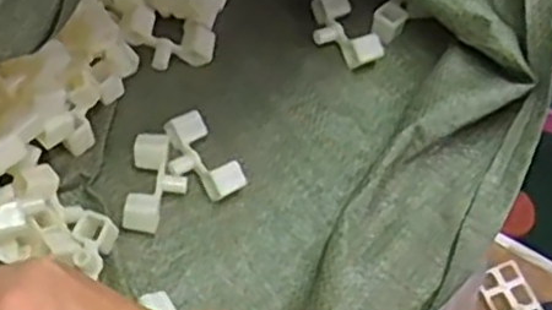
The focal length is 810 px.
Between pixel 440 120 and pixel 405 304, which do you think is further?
pixel 440 120

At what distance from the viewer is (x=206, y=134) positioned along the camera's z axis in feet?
1.679

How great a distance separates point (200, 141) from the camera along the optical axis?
51.6 cm

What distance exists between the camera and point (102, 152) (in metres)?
0.504

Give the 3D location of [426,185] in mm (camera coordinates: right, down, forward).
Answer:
(90, 19, 504)

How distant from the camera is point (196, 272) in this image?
1.556 ft

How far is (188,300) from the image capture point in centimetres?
46.3

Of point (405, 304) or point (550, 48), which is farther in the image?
point (550, 48)

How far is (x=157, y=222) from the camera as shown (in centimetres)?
47.6

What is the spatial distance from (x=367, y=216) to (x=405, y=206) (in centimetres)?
2.6

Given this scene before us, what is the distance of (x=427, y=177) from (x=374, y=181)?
4.2cm

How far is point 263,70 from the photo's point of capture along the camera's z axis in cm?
56.5

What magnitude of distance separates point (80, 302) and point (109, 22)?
24.0 centimetres

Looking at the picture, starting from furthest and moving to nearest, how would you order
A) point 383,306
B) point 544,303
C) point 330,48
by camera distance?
point 544,303 > point 330,48 > point 383,306

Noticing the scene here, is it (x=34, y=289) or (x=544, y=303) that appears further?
(x=544, y=303)

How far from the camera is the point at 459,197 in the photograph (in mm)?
503

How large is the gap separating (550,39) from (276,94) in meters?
0.173

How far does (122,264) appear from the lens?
0.467 meters

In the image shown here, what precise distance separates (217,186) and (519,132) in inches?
7.19

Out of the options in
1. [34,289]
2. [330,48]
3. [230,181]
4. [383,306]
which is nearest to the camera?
[34,289]

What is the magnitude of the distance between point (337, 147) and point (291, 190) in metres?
0.048

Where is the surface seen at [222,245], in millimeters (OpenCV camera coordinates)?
(-32, 55, 484)

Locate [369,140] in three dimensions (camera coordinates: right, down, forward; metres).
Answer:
(0.061, -0.010, 0.544)
